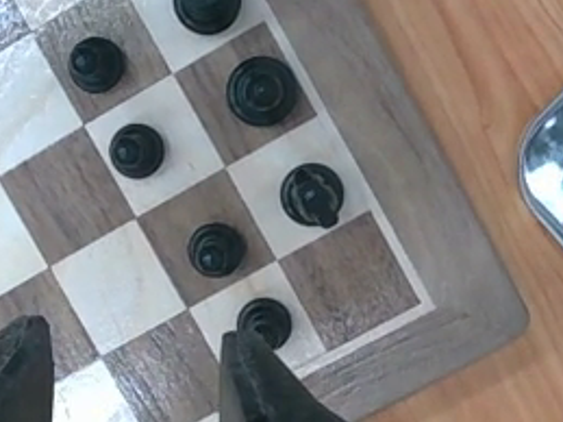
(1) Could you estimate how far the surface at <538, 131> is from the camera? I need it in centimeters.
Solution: 29 centimeters
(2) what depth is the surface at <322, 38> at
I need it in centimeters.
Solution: 27 centimeters
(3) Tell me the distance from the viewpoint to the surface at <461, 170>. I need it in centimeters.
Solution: 30 centimeters
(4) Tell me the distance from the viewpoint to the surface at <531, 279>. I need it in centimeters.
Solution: 30 centimeters
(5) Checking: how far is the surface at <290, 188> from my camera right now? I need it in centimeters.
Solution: 26 centimeters
